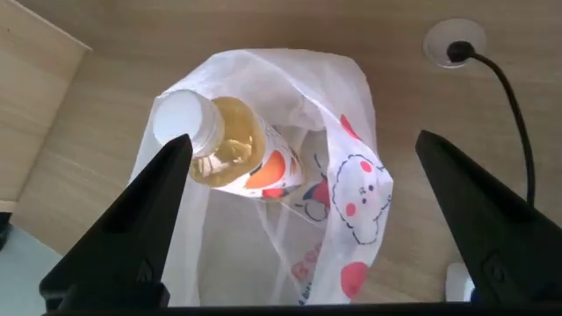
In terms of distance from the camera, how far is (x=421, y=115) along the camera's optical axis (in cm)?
30.3

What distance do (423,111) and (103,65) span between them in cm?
52.6

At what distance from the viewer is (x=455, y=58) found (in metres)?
0.31

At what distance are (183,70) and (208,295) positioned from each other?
31.8 centimetres

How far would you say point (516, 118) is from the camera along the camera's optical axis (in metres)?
0.27

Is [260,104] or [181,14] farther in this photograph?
[181,14]

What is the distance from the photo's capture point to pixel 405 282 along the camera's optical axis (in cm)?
26.2

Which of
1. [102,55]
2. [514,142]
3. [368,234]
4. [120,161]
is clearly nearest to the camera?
[368,234]

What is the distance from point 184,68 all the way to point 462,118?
37.5cm

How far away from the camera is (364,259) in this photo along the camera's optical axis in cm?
22.3

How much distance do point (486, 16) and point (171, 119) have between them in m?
0.35

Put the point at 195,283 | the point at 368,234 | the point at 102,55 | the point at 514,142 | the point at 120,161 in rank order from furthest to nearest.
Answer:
the point at 102,55, the point at 120,161, the point at 195,283, the point at 514,142, the point at 368,234

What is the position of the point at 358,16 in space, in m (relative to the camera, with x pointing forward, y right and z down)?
(0.366, 0.101, -0.181)

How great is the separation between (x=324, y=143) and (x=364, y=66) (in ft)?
0.37

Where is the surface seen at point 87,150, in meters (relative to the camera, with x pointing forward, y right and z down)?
(0.456, -0.310, -0.010)

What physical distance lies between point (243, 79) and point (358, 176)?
13.3 centimetres

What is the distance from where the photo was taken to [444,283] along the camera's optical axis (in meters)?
0.25

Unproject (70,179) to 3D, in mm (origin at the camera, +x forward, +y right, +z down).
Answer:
(449, -332, 36)

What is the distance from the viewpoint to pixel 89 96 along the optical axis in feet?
1.62

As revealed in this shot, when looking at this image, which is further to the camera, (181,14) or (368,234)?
(181,14)

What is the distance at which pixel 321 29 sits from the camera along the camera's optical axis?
0.38 meters

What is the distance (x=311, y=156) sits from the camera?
32.0cm

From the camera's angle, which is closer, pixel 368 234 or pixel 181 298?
pixel 368 234
